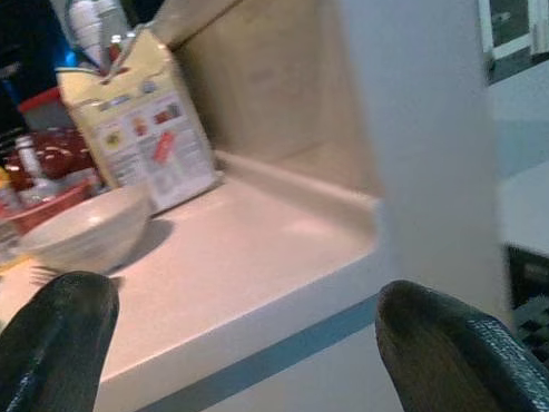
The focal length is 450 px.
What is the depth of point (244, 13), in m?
0.404
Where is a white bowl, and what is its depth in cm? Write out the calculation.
Location: (94, 235)
Opposite edges: (40, 261), (150, 211)
Apparent span = sqrt((150 - 40)^2 + (261 - 211)^2) = 121 px
Actual span ≈ 12.4 cm
Distance from the camera = focal length * actual span / apparent span = 450 * 12.4 / 121 = 46.1 cm
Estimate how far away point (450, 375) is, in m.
0.072
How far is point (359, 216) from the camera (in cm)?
34.2
